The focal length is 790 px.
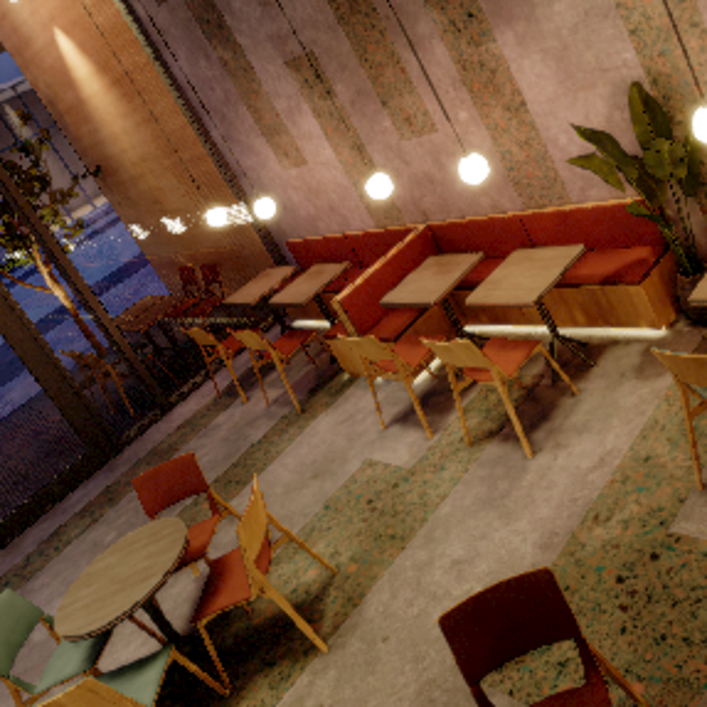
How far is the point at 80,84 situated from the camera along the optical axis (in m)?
10.3

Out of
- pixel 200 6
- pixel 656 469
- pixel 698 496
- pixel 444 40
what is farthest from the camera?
pixel 200 6

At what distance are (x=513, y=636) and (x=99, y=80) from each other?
29.4 feet

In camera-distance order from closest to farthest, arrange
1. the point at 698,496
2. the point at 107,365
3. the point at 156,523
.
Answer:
the point at 698,496 → the point at 156,523 → the point at 107,365

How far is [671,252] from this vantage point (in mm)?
5159

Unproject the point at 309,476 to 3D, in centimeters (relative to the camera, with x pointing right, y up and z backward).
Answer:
(-27, -83, -615)

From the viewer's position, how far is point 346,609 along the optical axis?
4738mm

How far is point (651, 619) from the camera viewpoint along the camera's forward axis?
3.54m

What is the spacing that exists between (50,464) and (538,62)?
271 inches

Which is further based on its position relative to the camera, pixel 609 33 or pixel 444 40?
pixel 444 40

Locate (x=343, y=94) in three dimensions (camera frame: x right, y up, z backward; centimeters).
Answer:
(-7, 228, -667)

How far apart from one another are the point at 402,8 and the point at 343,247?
3.03 meters

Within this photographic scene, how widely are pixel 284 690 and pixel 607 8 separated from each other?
4169 millimetres

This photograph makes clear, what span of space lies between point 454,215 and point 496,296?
1.80m

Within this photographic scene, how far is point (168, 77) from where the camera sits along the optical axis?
849cm

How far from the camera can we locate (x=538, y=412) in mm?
5204

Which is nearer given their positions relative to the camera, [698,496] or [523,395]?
[698,496]

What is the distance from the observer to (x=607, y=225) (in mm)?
5381

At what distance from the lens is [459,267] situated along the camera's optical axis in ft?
19.1

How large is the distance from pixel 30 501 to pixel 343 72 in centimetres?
491

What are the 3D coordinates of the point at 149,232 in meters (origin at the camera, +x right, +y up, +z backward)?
(-2.90, 1.86, -11.91)

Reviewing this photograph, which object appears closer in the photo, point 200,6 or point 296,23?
point 296,23

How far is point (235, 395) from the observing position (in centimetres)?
824
